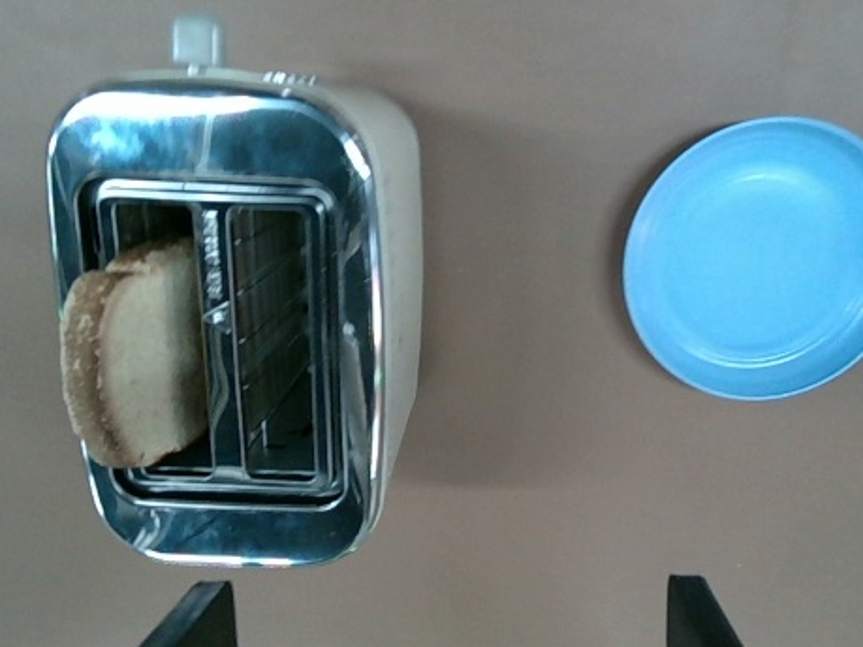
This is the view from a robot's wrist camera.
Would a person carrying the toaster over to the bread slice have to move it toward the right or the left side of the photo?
Left
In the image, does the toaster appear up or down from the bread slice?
Up
